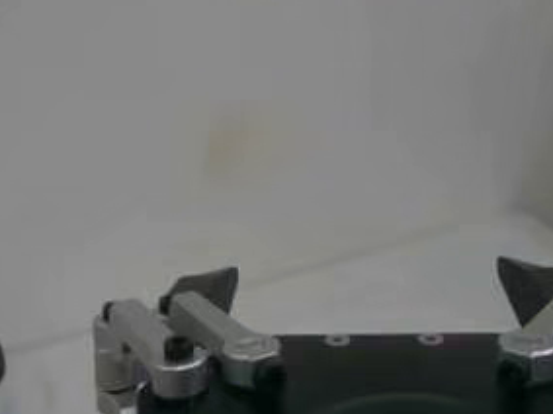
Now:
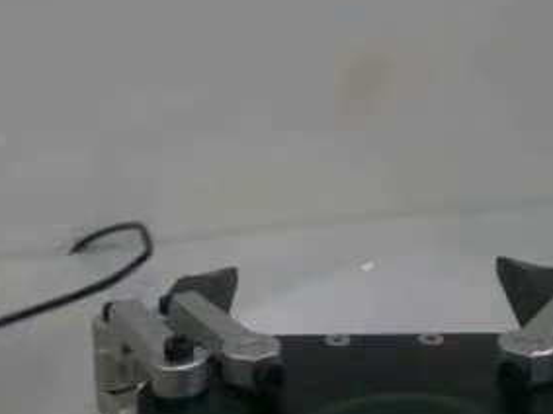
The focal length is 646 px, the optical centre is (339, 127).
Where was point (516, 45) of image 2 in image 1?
[372, 90]
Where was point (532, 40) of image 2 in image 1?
[387, 83]
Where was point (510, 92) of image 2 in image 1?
[374, 138]
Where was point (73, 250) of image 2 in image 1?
out of view
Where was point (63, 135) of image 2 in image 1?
out of view
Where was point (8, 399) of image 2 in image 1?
out of view
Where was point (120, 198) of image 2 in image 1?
out of view
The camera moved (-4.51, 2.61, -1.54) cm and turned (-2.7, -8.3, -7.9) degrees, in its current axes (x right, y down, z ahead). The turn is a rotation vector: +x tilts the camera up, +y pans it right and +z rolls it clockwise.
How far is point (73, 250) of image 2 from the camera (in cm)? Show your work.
In image 1: out of view, so can't triangulate
Estimated depth ≈ 64.9 cm
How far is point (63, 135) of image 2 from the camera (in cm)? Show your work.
In image 1: out of view, so can't triangulate
Estimated depth ≈ 62.6 cm
